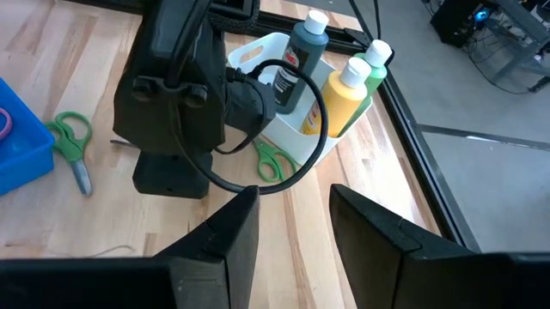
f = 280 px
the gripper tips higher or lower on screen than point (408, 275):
higher
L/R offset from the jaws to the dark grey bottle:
right by 0.030 meters
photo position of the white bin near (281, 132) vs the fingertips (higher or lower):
higher
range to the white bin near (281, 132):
0.391 meters
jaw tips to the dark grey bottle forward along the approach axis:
0.294 meters
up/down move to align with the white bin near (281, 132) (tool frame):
down by 0.054 meters
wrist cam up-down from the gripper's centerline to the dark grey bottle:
up by 0.054 meters
